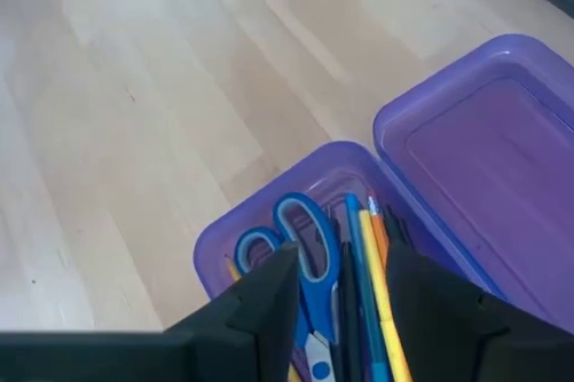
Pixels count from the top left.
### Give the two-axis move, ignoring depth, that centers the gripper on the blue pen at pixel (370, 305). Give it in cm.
right 2.8 and down 8.8

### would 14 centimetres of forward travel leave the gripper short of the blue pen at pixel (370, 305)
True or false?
False.

